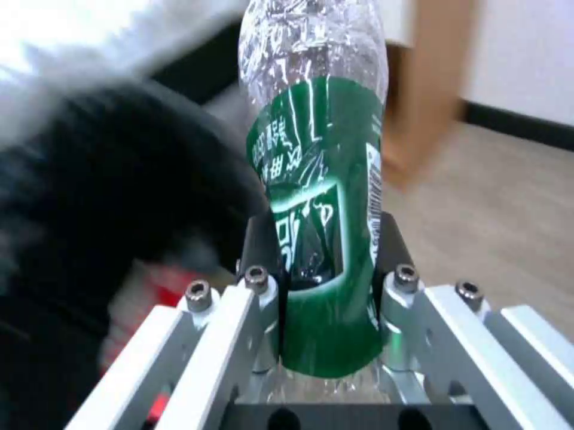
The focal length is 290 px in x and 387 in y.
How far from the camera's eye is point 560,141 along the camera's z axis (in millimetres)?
724

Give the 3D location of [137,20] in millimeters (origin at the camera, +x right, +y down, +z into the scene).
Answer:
(-302, -295, 581)

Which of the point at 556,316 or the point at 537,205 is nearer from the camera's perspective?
the point at 556,316

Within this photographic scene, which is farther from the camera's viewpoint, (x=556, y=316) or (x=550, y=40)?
(x=550, y=40)

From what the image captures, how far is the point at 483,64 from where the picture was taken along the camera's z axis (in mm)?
777

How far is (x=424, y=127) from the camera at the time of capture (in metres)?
0.71

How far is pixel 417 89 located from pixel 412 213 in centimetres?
21.4

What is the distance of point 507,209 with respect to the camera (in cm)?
65.2

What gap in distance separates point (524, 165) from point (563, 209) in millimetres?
132

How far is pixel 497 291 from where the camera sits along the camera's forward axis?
542 millimetres

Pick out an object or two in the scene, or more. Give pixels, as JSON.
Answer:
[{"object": "small clear bottle", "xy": [317, 180]}]

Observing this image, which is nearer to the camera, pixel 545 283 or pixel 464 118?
pixel 545 283

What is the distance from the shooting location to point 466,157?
782 mm

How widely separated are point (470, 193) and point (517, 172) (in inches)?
5.11

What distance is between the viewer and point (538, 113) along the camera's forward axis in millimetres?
735

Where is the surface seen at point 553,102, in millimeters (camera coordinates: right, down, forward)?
(652, -208, 705)

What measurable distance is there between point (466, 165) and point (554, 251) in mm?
252

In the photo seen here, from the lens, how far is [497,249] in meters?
0.59
